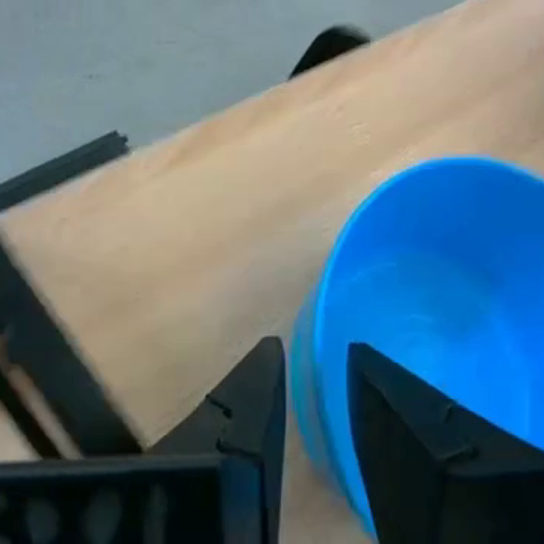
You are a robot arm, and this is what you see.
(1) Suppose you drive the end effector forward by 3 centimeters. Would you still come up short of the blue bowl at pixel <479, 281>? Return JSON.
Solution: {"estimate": true}
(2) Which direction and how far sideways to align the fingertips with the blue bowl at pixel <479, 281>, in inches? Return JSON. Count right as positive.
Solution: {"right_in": 2.5}
